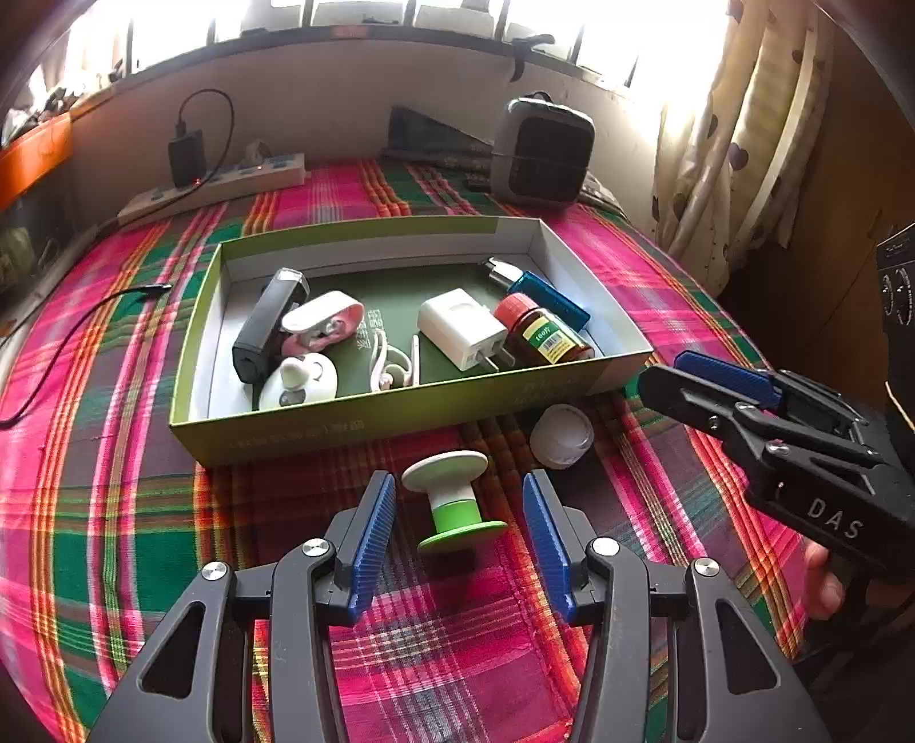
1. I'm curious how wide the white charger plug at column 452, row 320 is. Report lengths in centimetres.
Probably around 4.5 cm.
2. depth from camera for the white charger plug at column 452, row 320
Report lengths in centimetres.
I'd say 18.0 cm.
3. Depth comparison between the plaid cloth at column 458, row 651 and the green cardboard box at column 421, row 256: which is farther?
The green cardboard box is more distant.
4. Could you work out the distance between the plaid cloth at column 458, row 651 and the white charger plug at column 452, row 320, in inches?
Straight line: 6.0 in.
